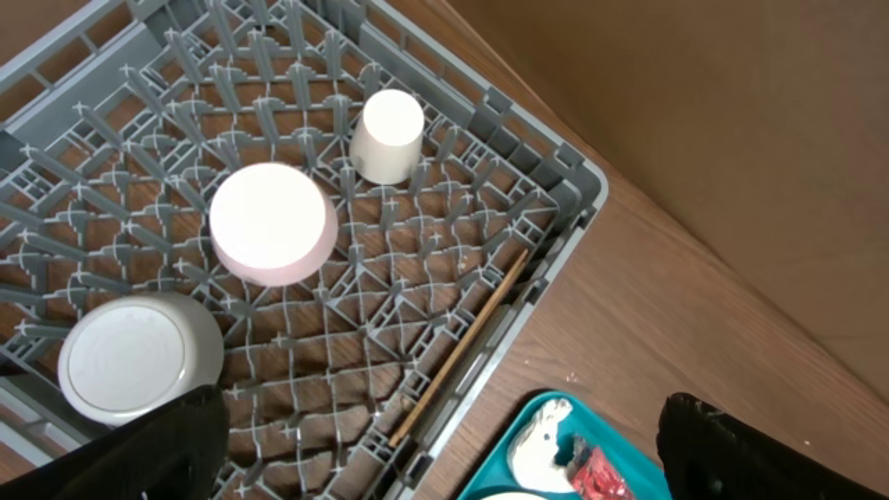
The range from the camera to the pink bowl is 40.1 cm.
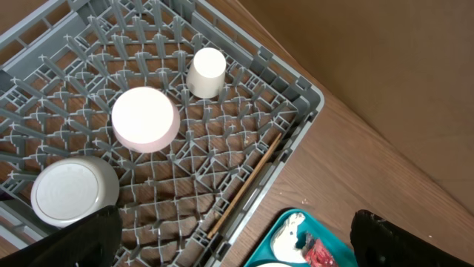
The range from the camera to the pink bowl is 40.1 cm.
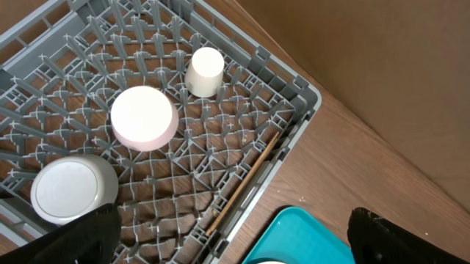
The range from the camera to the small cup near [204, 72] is 41.8 cm.
